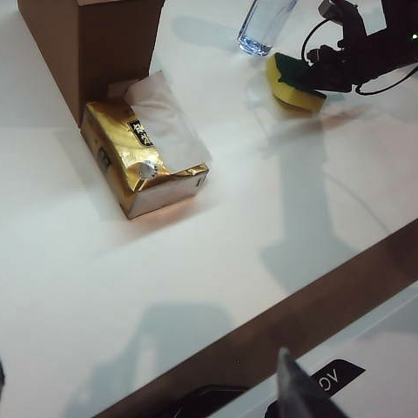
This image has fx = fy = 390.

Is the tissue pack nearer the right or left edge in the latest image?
left
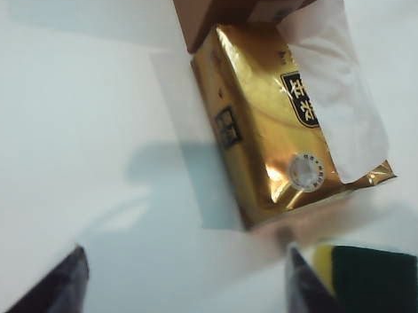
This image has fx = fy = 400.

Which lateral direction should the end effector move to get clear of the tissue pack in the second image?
left
